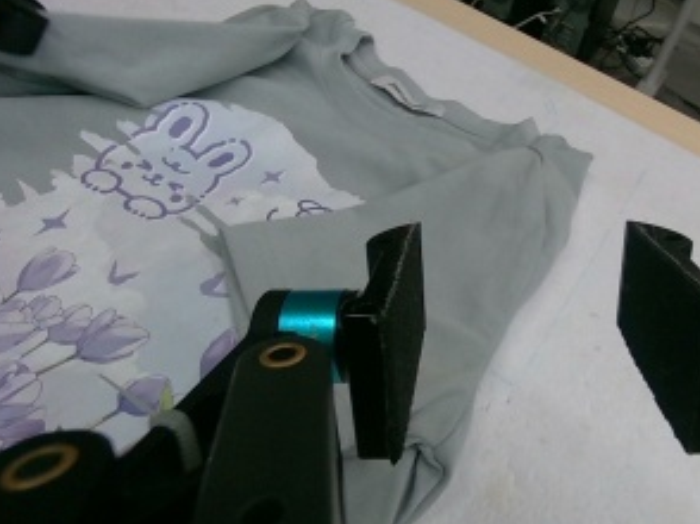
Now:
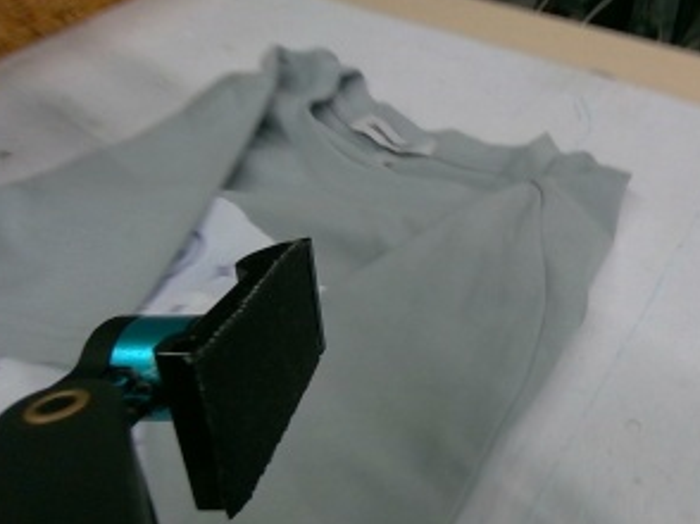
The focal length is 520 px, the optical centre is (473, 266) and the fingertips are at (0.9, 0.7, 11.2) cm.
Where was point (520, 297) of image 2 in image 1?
[528, 223]
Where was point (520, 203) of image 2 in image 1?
[525, 160]
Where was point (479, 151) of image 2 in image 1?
[476, 122]
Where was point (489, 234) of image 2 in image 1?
[505, 177]
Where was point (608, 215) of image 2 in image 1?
[578, 181]
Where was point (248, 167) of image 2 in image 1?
[283, 95]
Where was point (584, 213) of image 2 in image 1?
[562, 177]
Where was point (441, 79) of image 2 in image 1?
[441, 59]
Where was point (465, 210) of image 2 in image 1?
[481, 160]
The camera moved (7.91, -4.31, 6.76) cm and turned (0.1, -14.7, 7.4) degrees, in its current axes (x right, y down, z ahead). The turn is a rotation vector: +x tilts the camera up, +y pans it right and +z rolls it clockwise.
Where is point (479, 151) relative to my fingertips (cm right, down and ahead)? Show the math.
Same point in image 1: (476, 122)
Lens distortion: small
With the camera's turn undone = (476, 122) rotated by (-0.1, 14.7, -7.4) degrees = (593, 111)
Disparity in x = 593 - 479 = 114 px
Pixels from centre = 593 - 473 = 120 px
Depth = (focal length · move right - pixels from centre · move ahead) / disparity = (520 · 7.91 - 120 · 6.76) / 114 = (4113.2 - 811.2) / 114 = 3302 / 114 = 29.0 cm
Right of the camera = (x - centre x) · depth / focal length = (479 - 473) · 29.0 / 520 = 0.3 cm
Down from the camera = (y - centre y) · depth / focal length = (151 - 266) · 29.0 / 520 = -6.4 cm
From the fingertips = (right, down, depth) - fingertips = (0.3, -6.4, 29.0) - (0.9, 0.7, 11.2) = (-0.6, -7.1, 17.8) cm
Would the fingertips close on that exact spot? no
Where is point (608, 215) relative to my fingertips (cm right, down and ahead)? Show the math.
Same point in image 1: (578, 181)
Lens distortion: small
With the camera's turn undone = (578, 181) rotated by (-0.1, 14.7, -7.4) degrees = (714, 151)
Disparity in x = 714 - 608 = 106 px
Pixels from centre = 714 - 473 = 241 px
Depth = (focal length · move right - pixels from centre · move ahead) / disparity = (520 · 7.91 - 241 · 6.76) / 106 = (4113.2 - 1629.16) / 106 = 2484.04 / 106 = 23.4 cm
Right of the camera = (x - centre x) · depth / focal length = (608 - 473) · 23.4 / 520 = 6.1 cm
Down from the camera = (y - centre y) · depth / focal length = (215 - 266) · 23.4 / 520 = -2.3 cm
From the fingertips = (right, down, depth) - fingertips = (6.1, -2.3, 23.4) - (0.9, 0.7, 11.2) = (5.2, -3.0, 12.2) cm
Would the fingertips close on that exact spot? no
